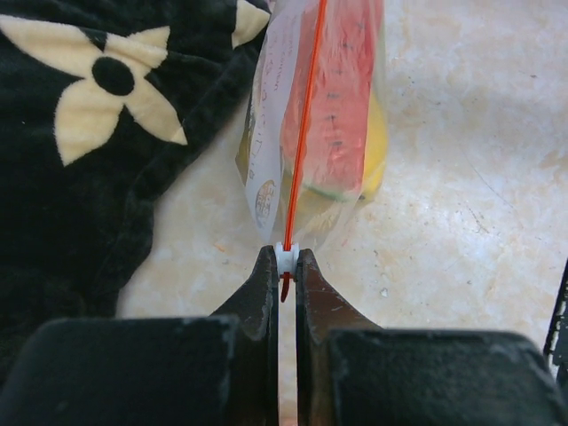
<question>From the spot at (x=302, y=264), how far is the spot at (x=246, y=51)? Answer in cm. Return JSON.</question>
<answer>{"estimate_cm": 34.5}</answer>
<question>Please give distance of the spot at (x=161, y=249) from the spot at (x=348, y=92). Answer in cm. Return JSON.</question>
<answer>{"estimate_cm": 28.2}</answer>
<question>Could you check if the spot at (x=246, y=51) is closer to the camera than 86 cm? Return JSON.</question>
<answer>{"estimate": true}</answer>
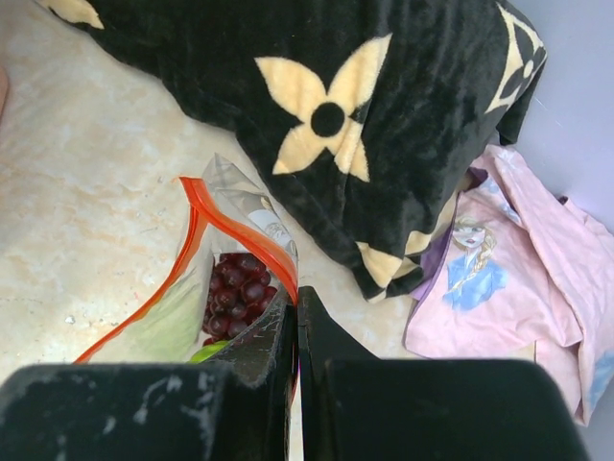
<question>From the spot at (x=450, y=260), how far is the spot at (x=11, y=207)? Answer in cm. Return JSON.</question>
<answer>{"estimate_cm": 50.7}</answer>
<question>Please give distance of the spot at (x=575, y=353) from the spot at (x=81, y=342). Answer in cm. Return JSON.</question>
<answer>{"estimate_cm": 63.1}</answer>
<question>Could you check if the spot at (x=575, y=353) is closer to the camera than 72 cm? Return JSON.</question>
<answer>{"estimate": true}</answer>
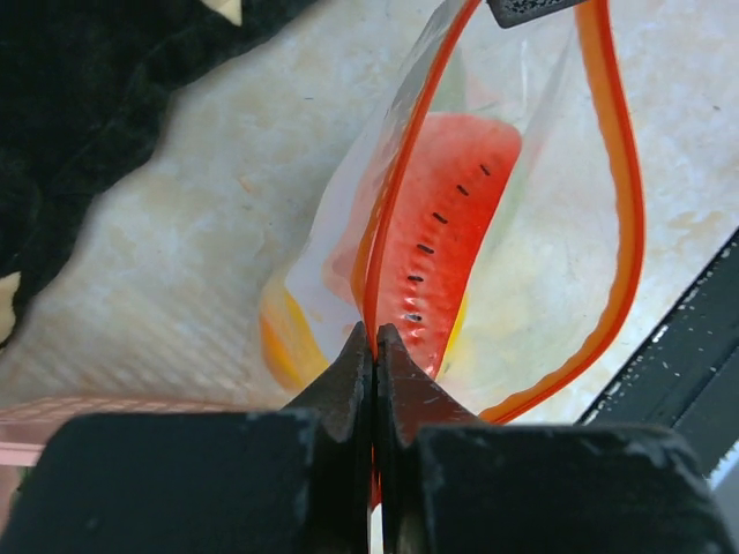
<question>From the spot at (x=343, y=425), how far is the spot at (x=147, y=21)? Answer in cm. Return JSON.</question>
<answer>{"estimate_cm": 31.7}</answer>
<question>Please give distance of the spot at (x=649, y=240) from the spot at (x=703, y=455). Answer in cm. Return JSON.</question>
<answer>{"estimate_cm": 19.5}</answer>
<question>Could you check if the spot at (x=147, y=21) is closer to the camera than 14 cm? Return JSON.</question>
<answer>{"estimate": false}</answer>
